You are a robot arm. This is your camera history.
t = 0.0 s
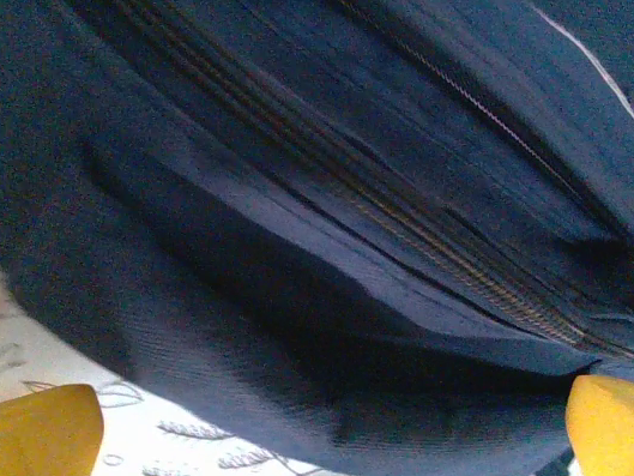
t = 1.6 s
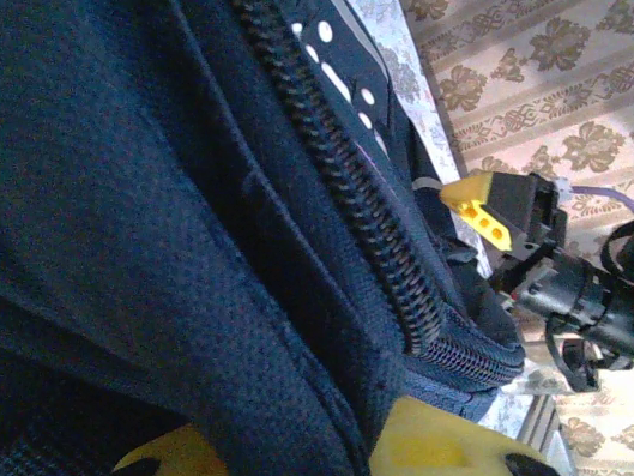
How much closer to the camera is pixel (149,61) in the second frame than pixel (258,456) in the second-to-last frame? 8.4 centimetres
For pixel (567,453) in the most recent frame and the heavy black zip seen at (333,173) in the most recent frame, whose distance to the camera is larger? pixel (567,453) in the most recent frame
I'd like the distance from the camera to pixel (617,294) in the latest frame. 34.6 centimetres
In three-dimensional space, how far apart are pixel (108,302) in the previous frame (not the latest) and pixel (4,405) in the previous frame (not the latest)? 2.5 centimetres
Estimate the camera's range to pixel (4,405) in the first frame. 8.3 centimetres
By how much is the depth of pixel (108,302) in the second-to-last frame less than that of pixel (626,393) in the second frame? 55.3 centimetres
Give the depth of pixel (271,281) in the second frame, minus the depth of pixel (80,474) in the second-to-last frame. -2.4 centimetres
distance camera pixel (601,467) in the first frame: 8.3 centimetres
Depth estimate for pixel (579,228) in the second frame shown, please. 62.8 centimetres
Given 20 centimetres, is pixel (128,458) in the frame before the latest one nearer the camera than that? yep
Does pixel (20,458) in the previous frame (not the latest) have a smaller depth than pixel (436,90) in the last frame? yep
